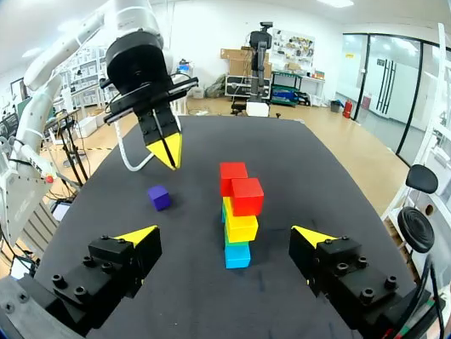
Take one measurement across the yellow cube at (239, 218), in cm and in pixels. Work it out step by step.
Physical size ~ 3.2 cm
Edge pixels: (225, 220), (255, 217)
Size in pixels = sqrt((255 - 225)**2 + (220 - 217)**2) = 30 px
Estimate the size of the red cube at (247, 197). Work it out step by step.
Physical size ~ 4.0 cm
Edge pixels: (247, 178), (247, 215)
Size in pixels = 215 - 178 = 37 px
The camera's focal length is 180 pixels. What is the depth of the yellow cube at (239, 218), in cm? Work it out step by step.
Depth = focal length * physical size / size in pixels = 180 * 3.2 / 30 = 19.2 cm
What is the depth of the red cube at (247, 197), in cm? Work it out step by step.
Depth = focal length * physical size / size in pixels = 180 * 4.0 / 37 = 19.5 cm
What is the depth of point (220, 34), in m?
3.238
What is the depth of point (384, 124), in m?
2.675
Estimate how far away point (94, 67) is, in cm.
292.5
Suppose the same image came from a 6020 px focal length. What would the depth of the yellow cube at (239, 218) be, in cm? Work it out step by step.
Depth = focal length * physical size / size in pixels = 6020 * 3.2 / 30 = 642.1 cm
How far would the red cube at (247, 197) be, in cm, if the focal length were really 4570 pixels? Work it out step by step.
Depth = focal length * physical size / size in pixels = 4570 * 4.0 / 37 = 494.1 cm
